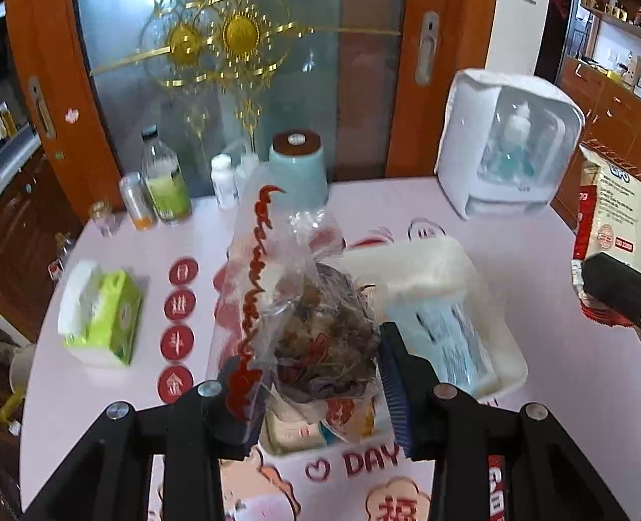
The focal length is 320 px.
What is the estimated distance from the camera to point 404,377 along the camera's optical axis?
0.084m

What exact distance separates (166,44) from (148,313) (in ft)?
1.556

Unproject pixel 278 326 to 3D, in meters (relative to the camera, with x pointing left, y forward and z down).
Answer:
(0.012, 0.086, 0.018)

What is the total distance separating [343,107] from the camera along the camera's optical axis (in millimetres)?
594

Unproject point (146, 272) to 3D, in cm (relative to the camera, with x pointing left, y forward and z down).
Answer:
(31.2, 50.4, 2.4)

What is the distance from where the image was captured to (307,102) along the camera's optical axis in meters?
0.570

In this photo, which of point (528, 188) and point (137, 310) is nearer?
point (137, 310)

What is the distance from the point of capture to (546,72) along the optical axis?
6.079ft

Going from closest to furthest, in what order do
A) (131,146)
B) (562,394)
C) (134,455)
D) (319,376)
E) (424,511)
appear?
(134,455) → (319,376) → (424,511) → (562,394) → (131,146)

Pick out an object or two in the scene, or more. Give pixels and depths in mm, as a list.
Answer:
- bottle (166, 184): 512 mm
- teal canister (299, 172): 532 mm
- pink table (110, 264): 516 mm
- white bin (479, 286): 388 mm
- green tissue box (105, 315): 365 mm
- pale blue packet (442, 330): 337 mm

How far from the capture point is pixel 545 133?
0.458 meters

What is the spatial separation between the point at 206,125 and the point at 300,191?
24.6 centimetres

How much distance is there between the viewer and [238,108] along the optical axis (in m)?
0.542

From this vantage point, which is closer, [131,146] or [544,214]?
[131,146]

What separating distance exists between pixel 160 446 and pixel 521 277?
60.3 centimetres

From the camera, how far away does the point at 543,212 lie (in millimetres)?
629

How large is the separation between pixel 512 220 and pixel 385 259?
0.377 meters

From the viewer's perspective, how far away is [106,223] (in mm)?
553
